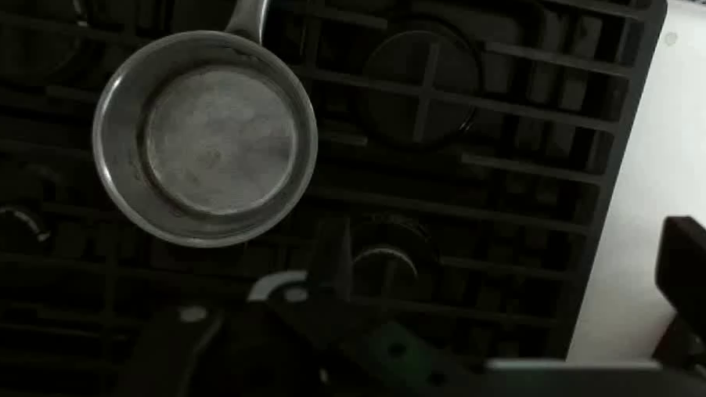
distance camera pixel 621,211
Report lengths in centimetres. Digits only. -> 57.0
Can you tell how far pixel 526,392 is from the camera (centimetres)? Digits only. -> 9.1
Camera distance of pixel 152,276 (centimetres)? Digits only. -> 55.0
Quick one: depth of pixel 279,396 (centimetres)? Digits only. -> 12.0
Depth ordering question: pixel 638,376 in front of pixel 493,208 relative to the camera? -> Yes.
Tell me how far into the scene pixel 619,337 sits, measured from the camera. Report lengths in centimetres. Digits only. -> 61.5
